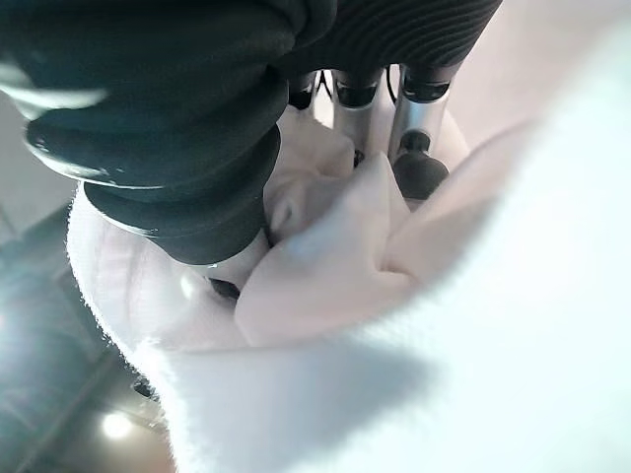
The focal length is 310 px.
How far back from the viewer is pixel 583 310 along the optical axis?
8.1 centimetres

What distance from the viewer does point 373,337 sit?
8.2 centimetres

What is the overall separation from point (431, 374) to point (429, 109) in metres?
0.095

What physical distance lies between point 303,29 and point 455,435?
101mm

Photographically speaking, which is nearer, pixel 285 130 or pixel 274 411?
pixel 274 411

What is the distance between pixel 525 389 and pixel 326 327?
0.174 ft

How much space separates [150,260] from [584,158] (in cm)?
13.3

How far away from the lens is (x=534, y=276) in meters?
0.083

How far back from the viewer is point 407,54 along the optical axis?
91 millimetres

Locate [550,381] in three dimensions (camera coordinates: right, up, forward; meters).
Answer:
(0.064, -0.034, 0.080)

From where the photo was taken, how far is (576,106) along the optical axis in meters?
0.139

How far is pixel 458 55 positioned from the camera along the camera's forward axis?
9.2 centimetres

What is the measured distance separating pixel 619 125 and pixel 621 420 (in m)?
0.098

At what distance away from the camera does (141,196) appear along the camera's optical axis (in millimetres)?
63

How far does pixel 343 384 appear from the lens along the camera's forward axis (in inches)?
3.24

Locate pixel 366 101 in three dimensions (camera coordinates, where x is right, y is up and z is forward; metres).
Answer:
(0.024, 0.056, 0.118)

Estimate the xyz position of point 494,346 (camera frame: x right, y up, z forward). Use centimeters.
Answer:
(5.0, -2.5, 8.1)

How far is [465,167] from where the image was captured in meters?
0.090

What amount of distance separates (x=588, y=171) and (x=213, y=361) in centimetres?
11.8

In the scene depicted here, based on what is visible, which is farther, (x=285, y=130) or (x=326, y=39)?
(x=285, y=130)
